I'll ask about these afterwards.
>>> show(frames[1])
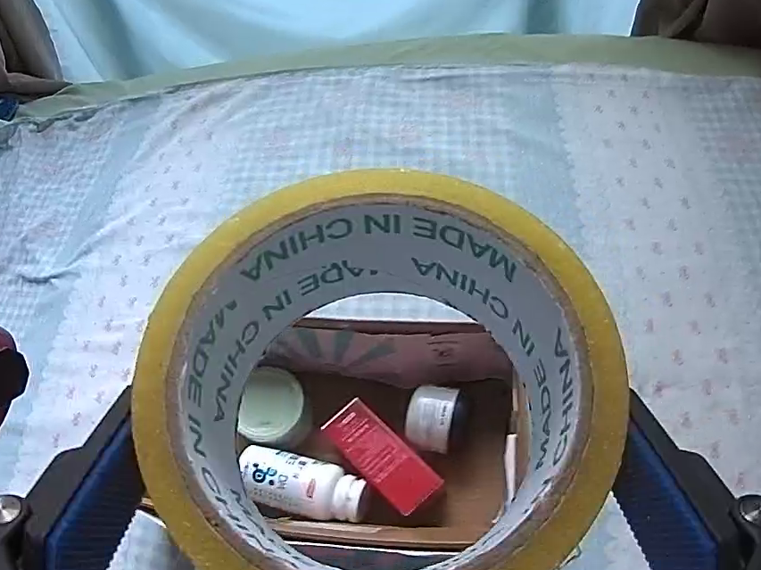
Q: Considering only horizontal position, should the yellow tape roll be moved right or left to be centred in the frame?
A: right
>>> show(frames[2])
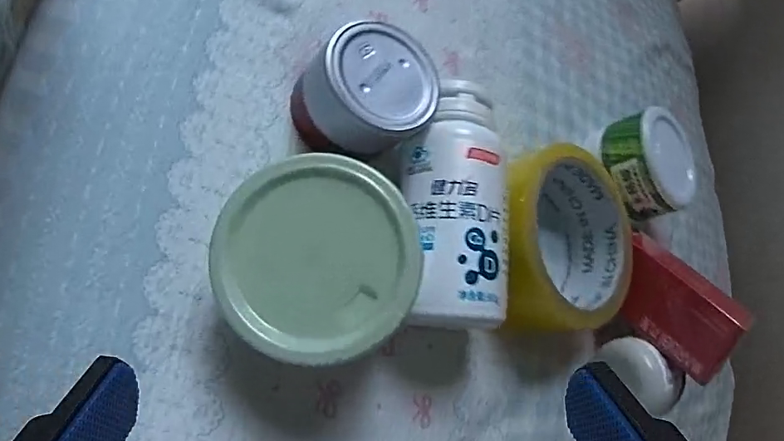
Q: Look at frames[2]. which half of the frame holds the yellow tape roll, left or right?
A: right
